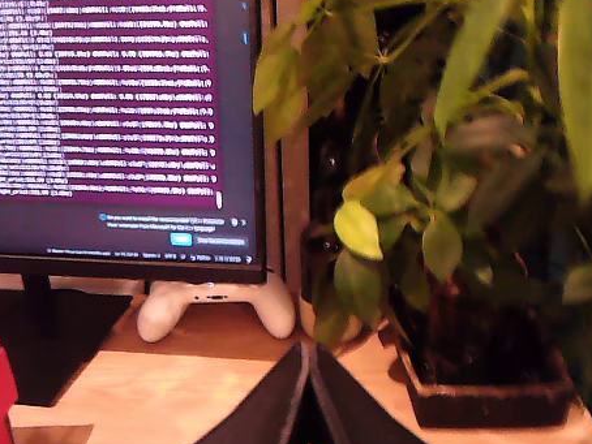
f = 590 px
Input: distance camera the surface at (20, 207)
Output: 0.486 meters
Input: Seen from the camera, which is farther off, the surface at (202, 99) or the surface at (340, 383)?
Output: the surface at (202, 99)
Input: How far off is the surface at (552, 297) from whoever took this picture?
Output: 0.451 meters
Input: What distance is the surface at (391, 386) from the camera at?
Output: 0.522 meters
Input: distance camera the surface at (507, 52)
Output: 0.513 meters
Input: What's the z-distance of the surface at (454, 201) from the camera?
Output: 0.394 meters
